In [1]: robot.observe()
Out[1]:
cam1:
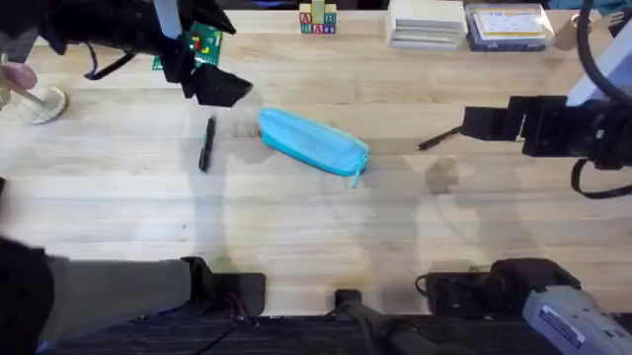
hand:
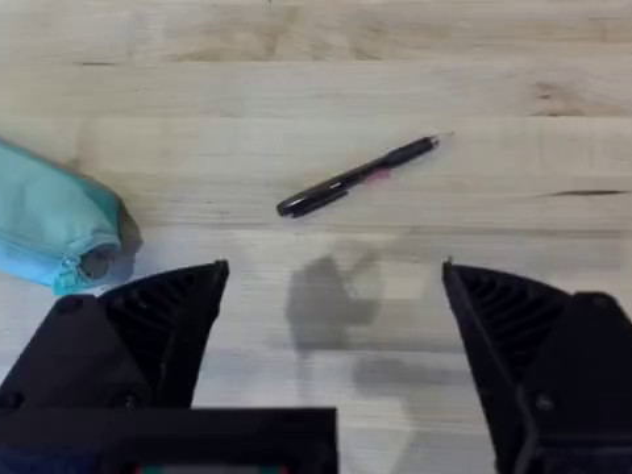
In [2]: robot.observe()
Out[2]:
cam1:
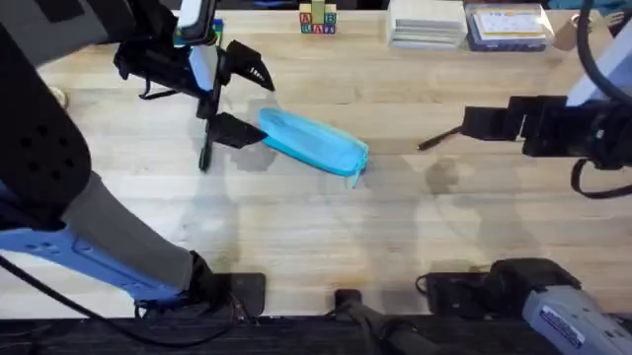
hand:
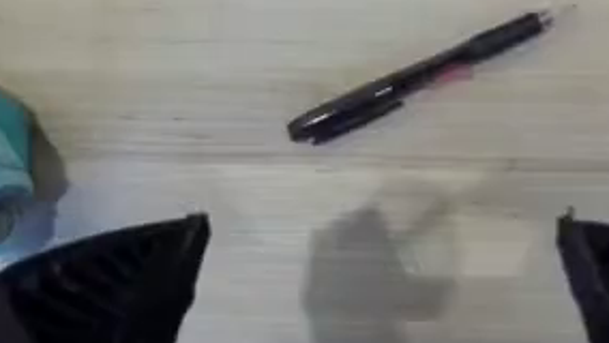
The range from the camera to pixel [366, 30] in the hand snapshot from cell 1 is 38 cm.
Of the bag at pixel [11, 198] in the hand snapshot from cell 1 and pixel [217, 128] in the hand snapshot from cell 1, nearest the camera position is the bag at pixel [11, 198] in the hand snapshot from cell 1.
